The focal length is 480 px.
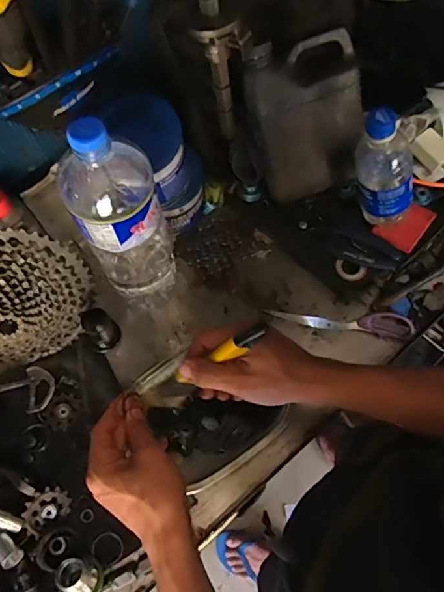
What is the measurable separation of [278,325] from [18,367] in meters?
0.34

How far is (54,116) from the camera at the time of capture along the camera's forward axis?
0.47 m

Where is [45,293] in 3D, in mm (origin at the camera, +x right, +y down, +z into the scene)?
(-204, -3, 557)

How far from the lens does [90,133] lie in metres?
0.38

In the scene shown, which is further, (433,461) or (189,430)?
(189,430)

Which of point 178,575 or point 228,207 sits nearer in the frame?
point 178,575

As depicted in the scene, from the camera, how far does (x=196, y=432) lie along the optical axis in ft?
1.93

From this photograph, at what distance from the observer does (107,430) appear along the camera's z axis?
18.20 inches

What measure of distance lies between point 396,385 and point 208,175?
39.7 cm

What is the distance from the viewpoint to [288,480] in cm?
134.9

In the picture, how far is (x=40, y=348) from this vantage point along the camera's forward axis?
617 mm

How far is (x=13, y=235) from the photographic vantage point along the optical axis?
51.9cm

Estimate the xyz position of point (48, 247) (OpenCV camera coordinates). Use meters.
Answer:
(-0.195, -0.054, 0.539)

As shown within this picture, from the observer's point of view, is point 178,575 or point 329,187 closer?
point 178,575

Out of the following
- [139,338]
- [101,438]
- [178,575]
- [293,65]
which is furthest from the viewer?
[139,338]

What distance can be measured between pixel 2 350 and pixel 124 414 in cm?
20.8

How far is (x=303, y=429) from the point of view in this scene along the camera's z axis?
1.937ft

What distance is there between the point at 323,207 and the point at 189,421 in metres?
0.33

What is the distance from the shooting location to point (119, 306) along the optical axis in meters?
0.66

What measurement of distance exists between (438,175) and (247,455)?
455 mm

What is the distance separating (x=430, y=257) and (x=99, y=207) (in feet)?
1.54

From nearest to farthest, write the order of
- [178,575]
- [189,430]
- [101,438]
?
[178,575]
[101,438]
[189,430]

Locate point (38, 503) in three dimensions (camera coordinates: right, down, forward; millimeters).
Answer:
(-204, 231, 537)
